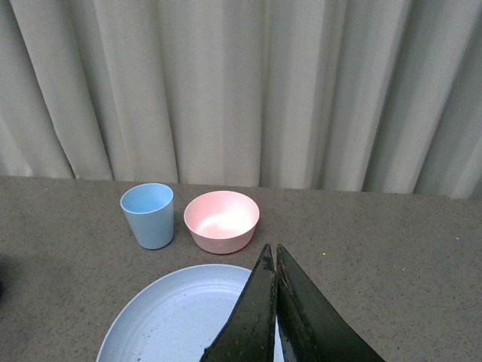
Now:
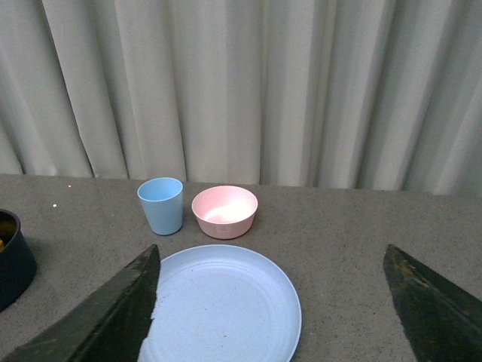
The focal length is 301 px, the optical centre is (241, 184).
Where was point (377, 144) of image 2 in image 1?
[390, 142]
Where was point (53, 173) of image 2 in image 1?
[28, 173]
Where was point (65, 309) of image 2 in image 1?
[32, 347]
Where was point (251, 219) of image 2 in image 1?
[251, 231]
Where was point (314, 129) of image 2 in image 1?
[321, 125]
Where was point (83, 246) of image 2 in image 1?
[59, 263]
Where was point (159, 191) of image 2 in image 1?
[146, 200]
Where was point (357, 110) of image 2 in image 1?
[370, 105]
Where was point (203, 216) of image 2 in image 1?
[197, 228]
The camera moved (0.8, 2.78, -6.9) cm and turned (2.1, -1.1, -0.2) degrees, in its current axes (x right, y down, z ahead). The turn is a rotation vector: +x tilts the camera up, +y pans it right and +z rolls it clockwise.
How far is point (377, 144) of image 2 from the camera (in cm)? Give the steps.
Same point in image 1: (390, 142)
Lens distortion: small
Corrected for the turn = (390, 142) rotated by (-2.1, 1.1, 0.2) degrees = (397, 153)
Parallax in x = 397 - 377 = 20 px
Pixels from centre = 397 - 241 = 156 px
Depth = (focal length * move right - pixels from centre * move ahead) / parallax = (301 * 0.8 - 156 * (-6.9)) / 20 = (240.8 - (-1076.4)) / 20 = 1317.2 / 20 = 65.9 cm
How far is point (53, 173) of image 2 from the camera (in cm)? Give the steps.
Same point in image 1: (28, 173)
Lens distortion: small
Corrected for the turn = (28, 173) rotated by (-2.1, 1.1, 0.2) degrees = (37, 183)
Parallax in x = 37 - 53 = -16 px
Pixels from centre = 37 - 241 = -204 px
Depth = (focal length * move right - pixels from centre * move ahead) / parallax = (301 * 0.8 - (-204) * (-6.9)) / (-16) = (240.8 - 1407.6) / (-16) = -1166.8 / (-16) = 72.9 cm
